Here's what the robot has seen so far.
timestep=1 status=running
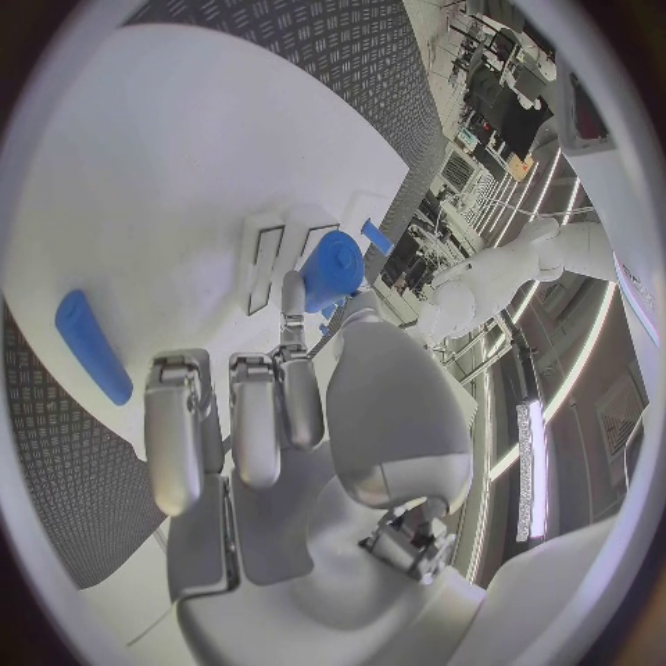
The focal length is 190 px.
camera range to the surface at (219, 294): 4.1 inches
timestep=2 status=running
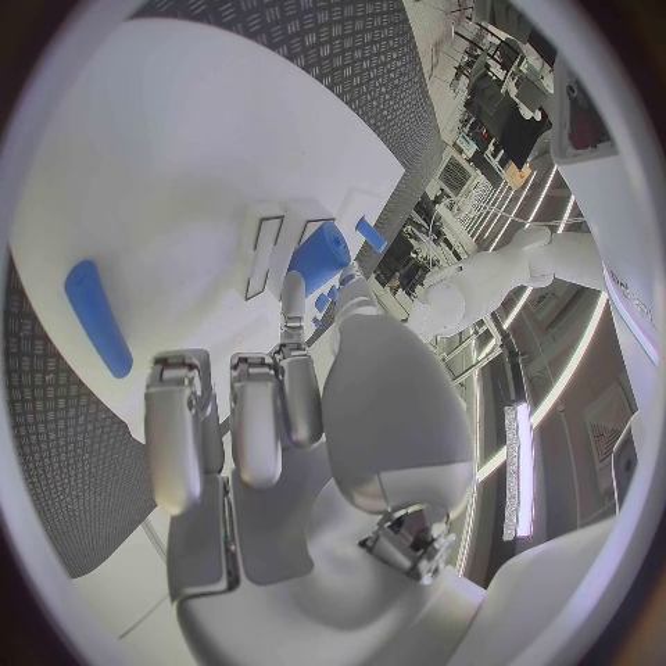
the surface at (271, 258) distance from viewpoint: 4.9 inches
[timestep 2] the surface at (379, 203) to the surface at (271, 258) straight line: 8.5 inches
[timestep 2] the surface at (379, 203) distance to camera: 10.1 inches
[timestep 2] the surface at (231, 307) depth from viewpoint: 5.4 inches
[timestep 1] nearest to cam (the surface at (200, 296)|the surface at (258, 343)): The surface at (200, 296)
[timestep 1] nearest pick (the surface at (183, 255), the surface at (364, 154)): The surface at (183, 255)
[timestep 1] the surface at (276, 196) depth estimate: 3.8 inches
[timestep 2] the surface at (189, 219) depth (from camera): 2.7 inches
